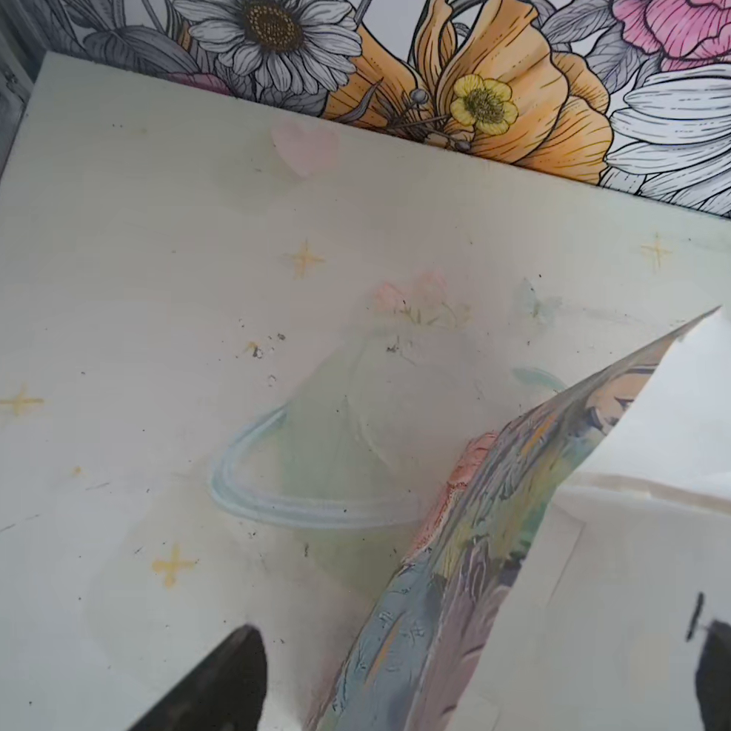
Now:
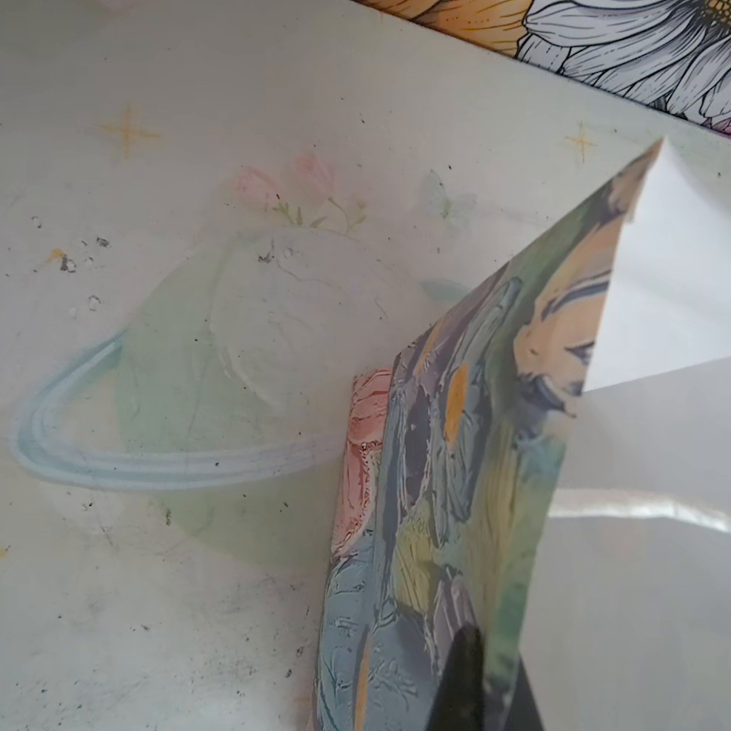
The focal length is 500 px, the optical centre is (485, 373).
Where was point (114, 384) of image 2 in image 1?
[278, 442]
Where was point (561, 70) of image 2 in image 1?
[639, 192]
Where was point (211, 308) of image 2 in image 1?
[350, 387]
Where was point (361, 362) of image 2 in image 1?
[461, 434]
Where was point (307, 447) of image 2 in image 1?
[414, 503]
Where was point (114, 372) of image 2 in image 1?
[279, 432]
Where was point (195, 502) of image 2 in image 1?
[327, 540]
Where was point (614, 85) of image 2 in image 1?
[688, 201]
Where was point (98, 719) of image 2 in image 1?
hidden
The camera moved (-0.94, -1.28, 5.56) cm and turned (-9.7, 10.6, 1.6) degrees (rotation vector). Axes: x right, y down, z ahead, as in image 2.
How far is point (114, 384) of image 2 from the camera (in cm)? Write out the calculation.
Same point in image 1: (278, 442)
Lens distortion: small
Corrected for the turn = (278, 442) rotated by (9.7, -10.6, -1.6) degrees = (163, 367)
Parallax in x = 163 - 114 = 49 px
Pixels from centre = 163 - 485 = -322 px
Depth = (focal length * move right - pixels from centre * move ahead) / parallax = (500 * (-0.94) - (-322) * 5.56) / 49 = (-470 - (-1790.32)) / 49 = 1320.32 / 49 = 26.9 cm
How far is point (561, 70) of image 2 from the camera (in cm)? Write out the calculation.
Same point in image 1: (639, 192)
Lens distortion: small, but non-square pixels can throw off triangulation
Estimated depth ≈ 44.7 cm
